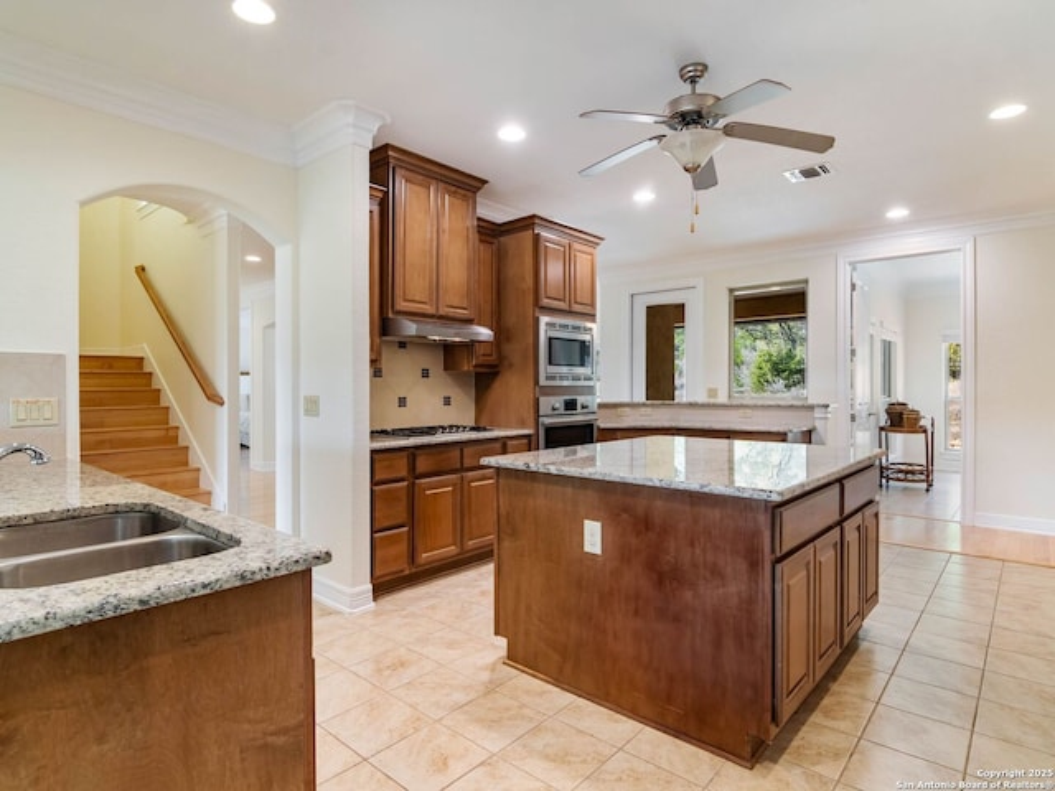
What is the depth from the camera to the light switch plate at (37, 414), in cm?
249.4
